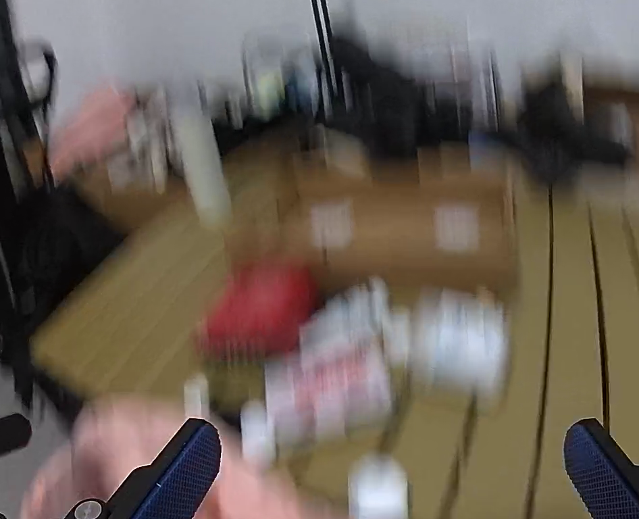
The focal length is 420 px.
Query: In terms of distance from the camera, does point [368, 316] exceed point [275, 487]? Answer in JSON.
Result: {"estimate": true}
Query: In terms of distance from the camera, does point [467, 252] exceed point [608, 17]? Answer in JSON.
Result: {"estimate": false}
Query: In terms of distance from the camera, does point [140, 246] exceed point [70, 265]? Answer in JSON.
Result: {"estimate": false}
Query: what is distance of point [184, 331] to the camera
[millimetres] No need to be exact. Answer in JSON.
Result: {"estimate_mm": 474}
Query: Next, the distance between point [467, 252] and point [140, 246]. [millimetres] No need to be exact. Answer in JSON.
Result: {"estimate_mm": 558}
